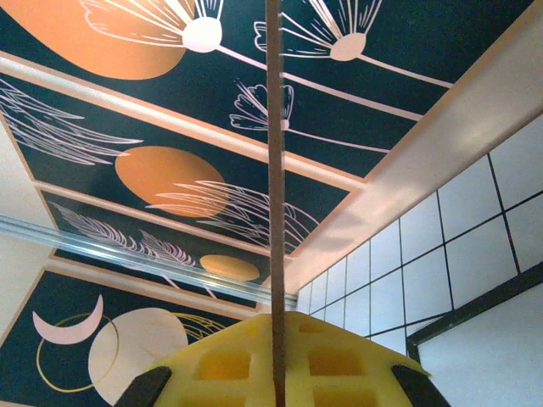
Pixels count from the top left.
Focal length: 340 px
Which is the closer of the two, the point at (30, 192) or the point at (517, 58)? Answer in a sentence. Of the point at (517, 58) and the point at (30, 192), the one nearer the lens is the point at (517, 58).
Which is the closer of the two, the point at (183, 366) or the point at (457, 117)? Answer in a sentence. Of the point at (457, 117) and the point at (183, 366), the one nearer the lens is the point at (183, 366).
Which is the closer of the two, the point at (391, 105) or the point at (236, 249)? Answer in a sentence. Of the point at (236, 249) and the point at (391, 105), the one nearer the lens is the point at (391, 105).
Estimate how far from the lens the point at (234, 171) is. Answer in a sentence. The distance between the lens and the point at (234, 171) is 59.8cm.
